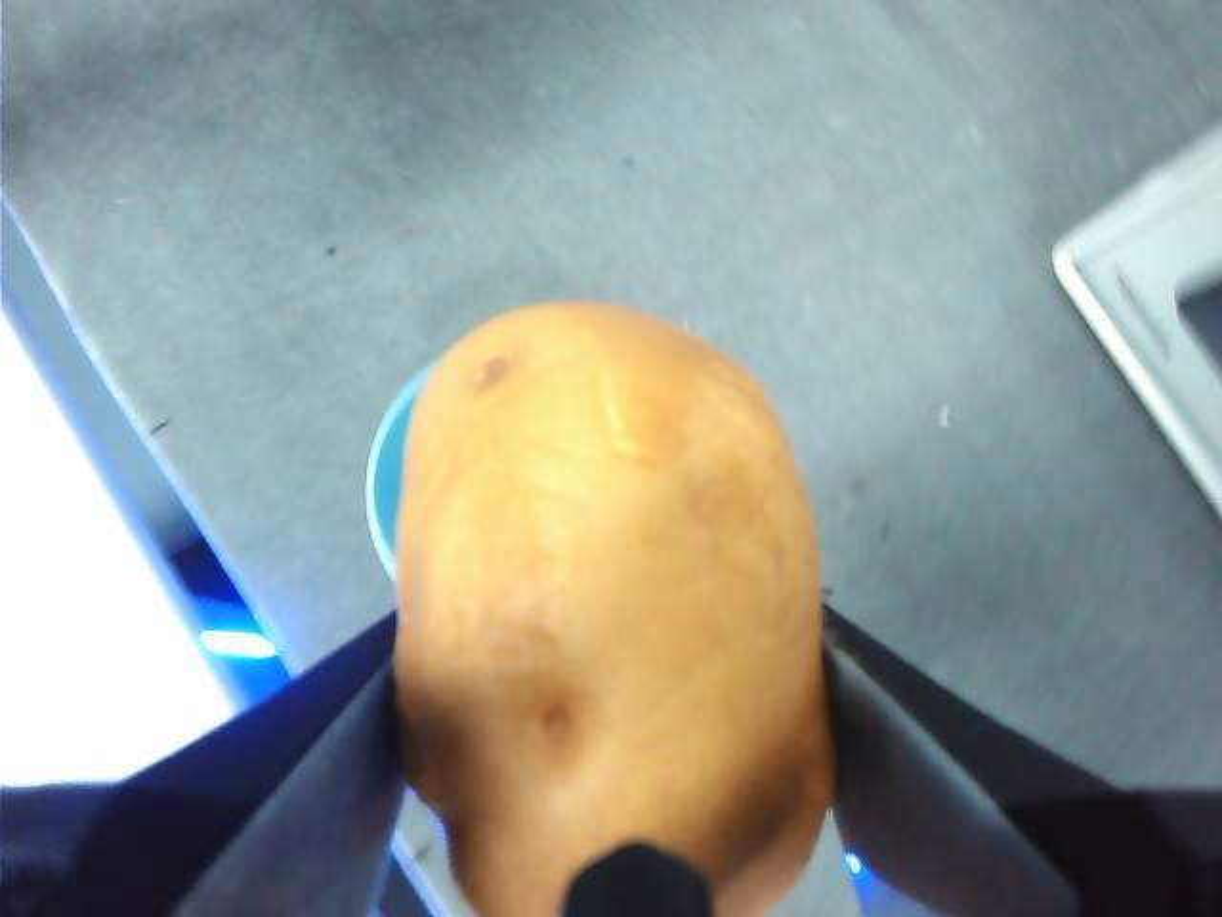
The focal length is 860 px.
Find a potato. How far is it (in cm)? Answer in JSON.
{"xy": [613, 572], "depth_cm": 9.2}
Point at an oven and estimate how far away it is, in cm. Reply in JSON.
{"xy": [1158, 289], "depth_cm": 35.2}
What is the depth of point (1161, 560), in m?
0.414
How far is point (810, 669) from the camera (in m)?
0.106
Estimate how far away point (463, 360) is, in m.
0.113
